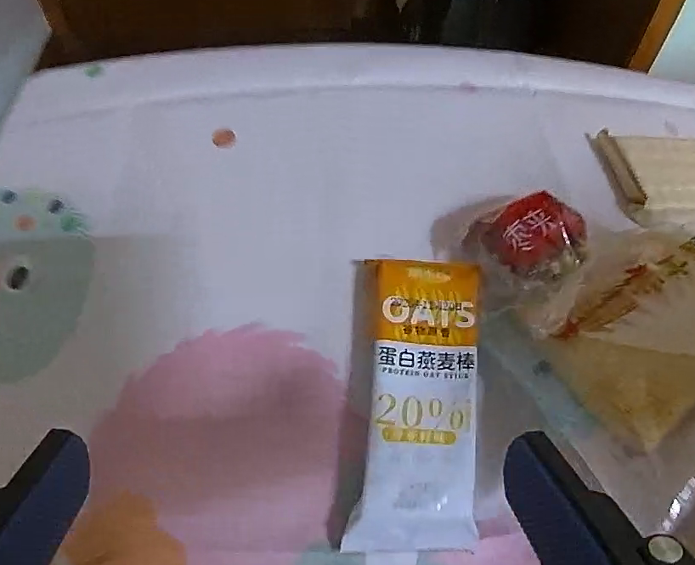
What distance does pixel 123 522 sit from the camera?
0.577 ft

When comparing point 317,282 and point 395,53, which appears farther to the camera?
point 395,53

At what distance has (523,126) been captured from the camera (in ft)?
0.887

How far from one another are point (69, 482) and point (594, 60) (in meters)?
0.955

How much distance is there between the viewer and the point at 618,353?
0.576 ft

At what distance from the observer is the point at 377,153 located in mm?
256

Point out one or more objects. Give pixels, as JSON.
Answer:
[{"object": "crowded clear snack bags", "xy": [659, 345]}]

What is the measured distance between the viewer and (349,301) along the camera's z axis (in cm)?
22.1

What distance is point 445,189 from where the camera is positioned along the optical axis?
0.248 metres

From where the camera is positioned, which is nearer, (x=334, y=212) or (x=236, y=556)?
(x=236, y=556)

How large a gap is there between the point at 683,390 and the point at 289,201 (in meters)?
0.186

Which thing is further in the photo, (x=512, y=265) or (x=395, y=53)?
(x=395, y=53)

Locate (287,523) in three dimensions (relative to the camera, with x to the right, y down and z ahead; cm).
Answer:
(-2.1, 9.1, 18.1)

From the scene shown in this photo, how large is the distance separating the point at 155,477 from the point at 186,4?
1310 mm

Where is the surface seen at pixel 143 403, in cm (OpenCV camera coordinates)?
(-8.3, 5.0, 19.8)

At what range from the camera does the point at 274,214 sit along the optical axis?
0.238 m

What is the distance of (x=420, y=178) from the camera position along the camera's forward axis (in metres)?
0.250
